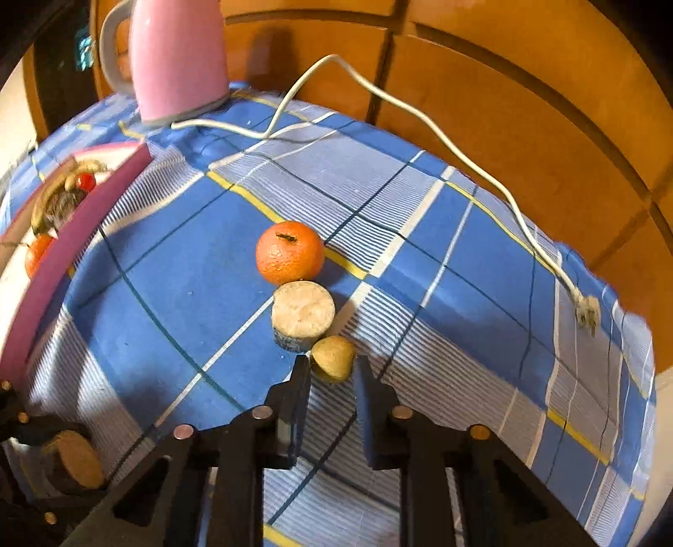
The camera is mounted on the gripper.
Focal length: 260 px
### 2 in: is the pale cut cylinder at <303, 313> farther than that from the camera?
Yes

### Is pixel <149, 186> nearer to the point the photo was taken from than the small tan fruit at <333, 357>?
No

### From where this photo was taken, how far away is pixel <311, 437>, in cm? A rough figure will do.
Looks like 11 cm.

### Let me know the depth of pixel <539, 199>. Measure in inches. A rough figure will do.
Estimated at 9 in.

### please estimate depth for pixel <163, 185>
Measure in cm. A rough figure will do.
It's 17 cm away.

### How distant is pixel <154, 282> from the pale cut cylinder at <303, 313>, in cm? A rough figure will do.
About 10 cm apart.

